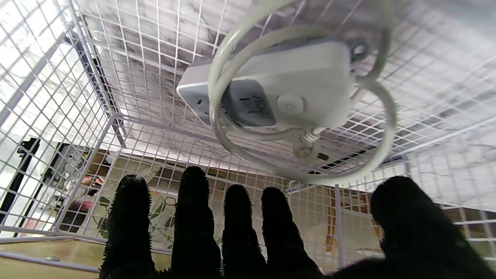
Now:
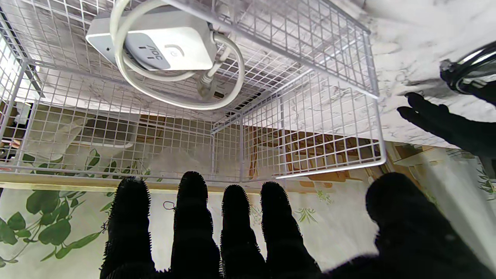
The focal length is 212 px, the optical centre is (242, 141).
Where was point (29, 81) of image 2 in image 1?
[113, 135]
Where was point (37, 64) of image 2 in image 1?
[123, 118]
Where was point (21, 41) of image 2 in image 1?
[112, 96]
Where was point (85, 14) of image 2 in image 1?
[178, 63]
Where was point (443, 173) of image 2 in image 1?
out of view
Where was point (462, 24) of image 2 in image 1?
out of view
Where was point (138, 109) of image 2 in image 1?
[209, 162]
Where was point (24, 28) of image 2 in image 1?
[116, 81]
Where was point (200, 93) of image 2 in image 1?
[297, 154]
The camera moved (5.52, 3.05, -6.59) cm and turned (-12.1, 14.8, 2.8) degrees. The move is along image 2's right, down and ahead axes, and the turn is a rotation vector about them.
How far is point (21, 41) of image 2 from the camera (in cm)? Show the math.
In image 1: (112, 96)
Lens distortion: too large to triangulate
Estimated depth ≈ 26.2 cm
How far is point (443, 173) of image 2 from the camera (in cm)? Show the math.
In image 1: out of view, so can't triangulate
Estimated depth ≈ 107.7 cm
